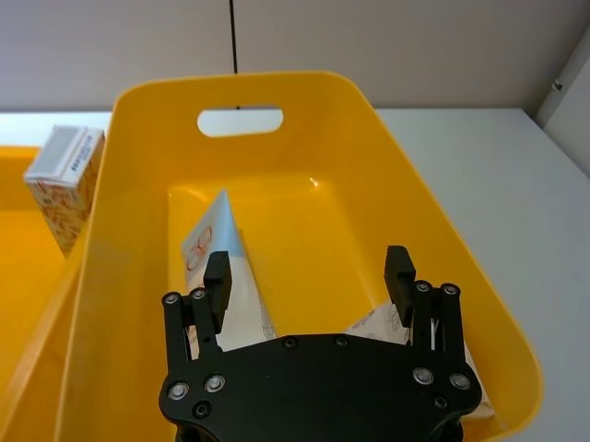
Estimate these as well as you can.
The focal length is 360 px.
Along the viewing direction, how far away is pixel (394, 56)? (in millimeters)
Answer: 479 millimeters or so.
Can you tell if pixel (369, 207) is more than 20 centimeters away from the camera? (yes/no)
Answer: Yes
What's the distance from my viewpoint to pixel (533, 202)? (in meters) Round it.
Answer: The camera is 0.41 meters from pixel (533, 202).
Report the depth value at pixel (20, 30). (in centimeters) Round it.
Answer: Approximately 40 centimeters.
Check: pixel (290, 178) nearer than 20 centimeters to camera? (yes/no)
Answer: No
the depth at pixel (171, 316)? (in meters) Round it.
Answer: 0.14 meters.
